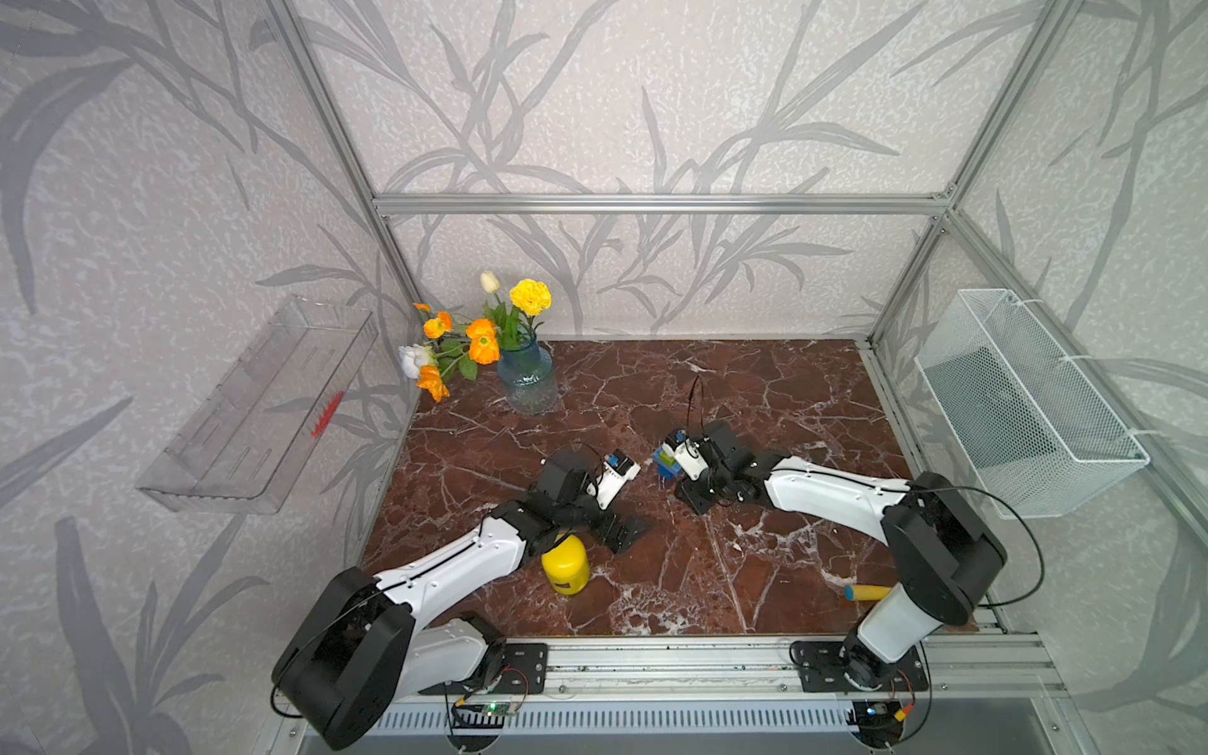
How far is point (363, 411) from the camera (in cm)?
97.9
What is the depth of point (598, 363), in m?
1.187
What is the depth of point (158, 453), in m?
0.555
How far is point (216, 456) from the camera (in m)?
0.631
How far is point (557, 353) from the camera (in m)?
1.206
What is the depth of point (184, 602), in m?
0.590
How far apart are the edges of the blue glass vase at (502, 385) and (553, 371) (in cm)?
11.1
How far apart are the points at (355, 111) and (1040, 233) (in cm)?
121.2
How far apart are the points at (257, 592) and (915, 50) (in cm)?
136.1
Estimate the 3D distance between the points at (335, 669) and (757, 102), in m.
1.002
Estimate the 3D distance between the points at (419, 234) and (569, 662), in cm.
91.2
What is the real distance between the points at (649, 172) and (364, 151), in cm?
55.0
